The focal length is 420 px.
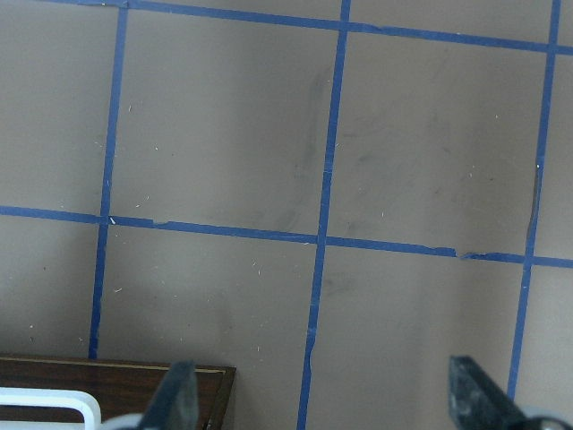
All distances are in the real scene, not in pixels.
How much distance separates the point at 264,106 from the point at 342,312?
24.7cm

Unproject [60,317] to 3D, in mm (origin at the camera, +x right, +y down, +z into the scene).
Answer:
(-255, 114, 466)

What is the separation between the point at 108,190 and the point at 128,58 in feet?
0.479

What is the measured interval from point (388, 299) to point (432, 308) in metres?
0.052

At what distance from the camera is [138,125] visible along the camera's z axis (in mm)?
458

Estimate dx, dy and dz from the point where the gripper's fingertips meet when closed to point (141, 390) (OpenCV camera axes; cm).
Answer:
(-15.6, 11.3, 24.9)

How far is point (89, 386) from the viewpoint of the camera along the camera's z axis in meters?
0.407

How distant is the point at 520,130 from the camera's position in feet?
1.526

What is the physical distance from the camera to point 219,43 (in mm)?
455

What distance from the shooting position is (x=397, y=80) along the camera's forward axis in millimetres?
460

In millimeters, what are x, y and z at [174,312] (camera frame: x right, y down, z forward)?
(-128, 108, 469)

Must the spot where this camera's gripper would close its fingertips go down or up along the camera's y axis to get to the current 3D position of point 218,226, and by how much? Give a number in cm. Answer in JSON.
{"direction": "up", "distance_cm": 4.7}

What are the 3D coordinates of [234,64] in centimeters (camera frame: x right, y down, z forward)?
(-5.9, -16.8, 45.7)

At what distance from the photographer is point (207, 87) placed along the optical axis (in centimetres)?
45.7

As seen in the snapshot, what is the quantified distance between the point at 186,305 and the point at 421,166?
1.004 ft

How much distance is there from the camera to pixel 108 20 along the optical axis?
452 millimetres

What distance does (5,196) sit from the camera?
45.9 cm

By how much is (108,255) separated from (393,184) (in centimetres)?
32.8

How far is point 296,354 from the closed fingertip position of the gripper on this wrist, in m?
0.328

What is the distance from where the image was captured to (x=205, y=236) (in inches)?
18.32

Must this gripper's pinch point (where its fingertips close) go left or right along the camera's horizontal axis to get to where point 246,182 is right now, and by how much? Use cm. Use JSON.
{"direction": "left", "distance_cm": 5.8}

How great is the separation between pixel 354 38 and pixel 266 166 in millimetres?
170
